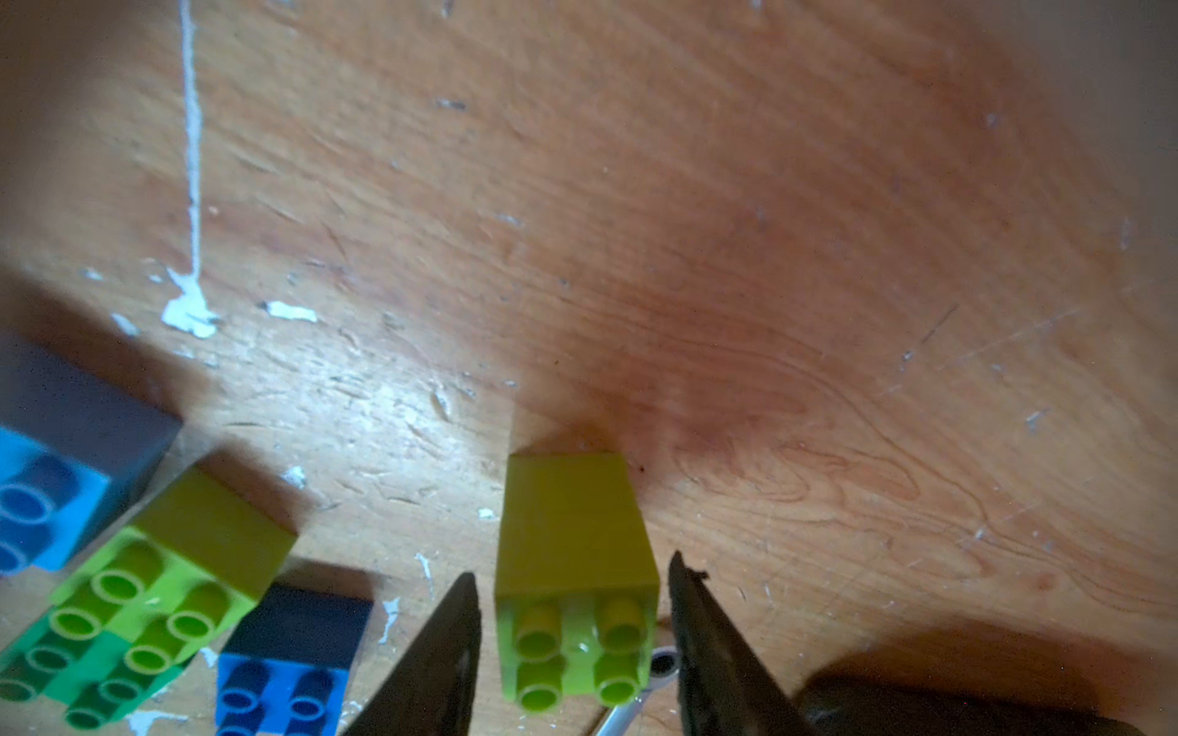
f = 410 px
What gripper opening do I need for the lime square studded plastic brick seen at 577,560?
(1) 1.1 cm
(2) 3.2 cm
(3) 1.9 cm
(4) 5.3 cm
(2)
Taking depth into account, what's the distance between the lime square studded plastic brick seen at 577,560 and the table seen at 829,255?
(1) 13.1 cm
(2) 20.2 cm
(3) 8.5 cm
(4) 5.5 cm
(3)
